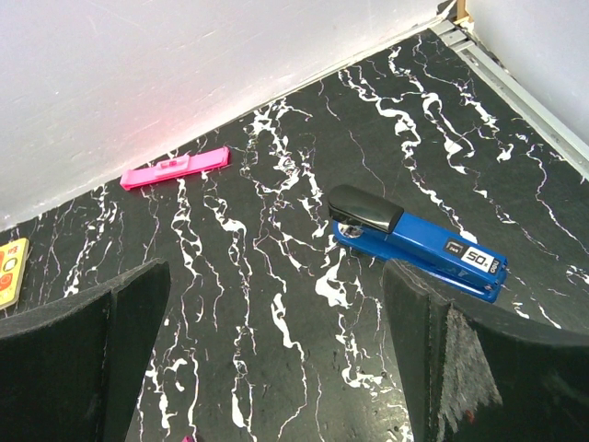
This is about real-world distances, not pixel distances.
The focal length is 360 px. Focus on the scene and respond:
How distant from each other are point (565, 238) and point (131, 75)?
1.622 feet

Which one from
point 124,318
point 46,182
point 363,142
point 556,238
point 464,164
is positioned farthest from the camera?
point 46,182

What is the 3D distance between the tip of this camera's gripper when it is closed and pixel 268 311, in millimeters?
199

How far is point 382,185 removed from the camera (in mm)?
367

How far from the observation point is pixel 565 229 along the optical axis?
28.7 centimetres

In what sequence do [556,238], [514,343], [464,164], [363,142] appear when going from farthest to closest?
[363,142]
[464,164]
[556,238]
[514,343]

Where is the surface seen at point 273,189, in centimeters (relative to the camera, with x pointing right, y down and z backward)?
(-2.4, -4.0, -41.3)

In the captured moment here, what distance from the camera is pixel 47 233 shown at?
514mm

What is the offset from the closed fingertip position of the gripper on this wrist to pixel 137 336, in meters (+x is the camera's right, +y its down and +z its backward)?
(-0.042, 0.019, 0.035)

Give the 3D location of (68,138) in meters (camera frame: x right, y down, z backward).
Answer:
(-0.311, -0.118, -0.491)

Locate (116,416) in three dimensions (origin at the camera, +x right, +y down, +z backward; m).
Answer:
(-0.050, 0.054, -0.100)

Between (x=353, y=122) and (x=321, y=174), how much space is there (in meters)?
0.081

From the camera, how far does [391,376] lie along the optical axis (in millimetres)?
275

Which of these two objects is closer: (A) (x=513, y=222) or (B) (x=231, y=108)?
(A) (x=513, y=222)

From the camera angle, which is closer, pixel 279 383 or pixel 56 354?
pixel 56 354

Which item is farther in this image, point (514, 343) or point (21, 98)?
point (21, 98)

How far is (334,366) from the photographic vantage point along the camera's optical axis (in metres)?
0.292

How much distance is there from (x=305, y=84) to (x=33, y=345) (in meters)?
0.481

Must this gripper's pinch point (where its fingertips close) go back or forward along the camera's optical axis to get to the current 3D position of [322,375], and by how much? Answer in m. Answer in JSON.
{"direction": "forward", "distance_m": 0.143}

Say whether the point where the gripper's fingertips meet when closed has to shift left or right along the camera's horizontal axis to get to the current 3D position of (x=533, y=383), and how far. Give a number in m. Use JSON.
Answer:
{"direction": "right", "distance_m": 0.048}

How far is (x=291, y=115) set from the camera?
470mm

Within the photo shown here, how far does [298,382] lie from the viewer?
0.295 metres

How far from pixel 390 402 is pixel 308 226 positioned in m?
0.176

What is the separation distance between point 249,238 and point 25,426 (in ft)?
1.054

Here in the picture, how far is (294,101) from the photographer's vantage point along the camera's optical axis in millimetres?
483

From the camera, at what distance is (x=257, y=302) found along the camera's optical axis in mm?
346

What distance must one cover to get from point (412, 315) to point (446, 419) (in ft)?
0.103
